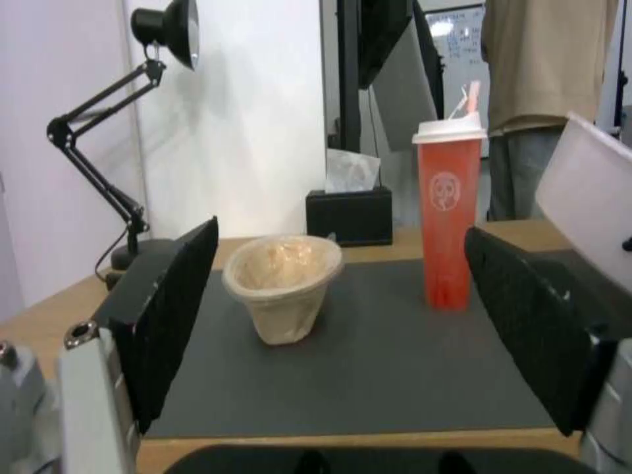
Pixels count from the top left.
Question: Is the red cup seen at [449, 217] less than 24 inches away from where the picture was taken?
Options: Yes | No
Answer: Yes

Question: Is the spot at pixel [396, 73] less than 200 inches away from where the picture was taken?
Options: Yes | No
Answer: Yes

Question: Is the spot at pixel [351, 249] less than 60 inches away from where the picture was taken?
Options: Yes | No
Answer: Yes

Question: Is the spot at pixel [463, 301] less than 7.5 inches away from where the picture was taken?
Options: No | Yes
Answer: No

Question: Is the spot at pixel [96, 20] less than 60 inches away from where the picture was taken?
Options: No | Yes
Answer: Yes

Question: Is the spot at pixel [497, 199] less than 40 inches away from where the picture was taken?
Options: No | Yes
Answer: No

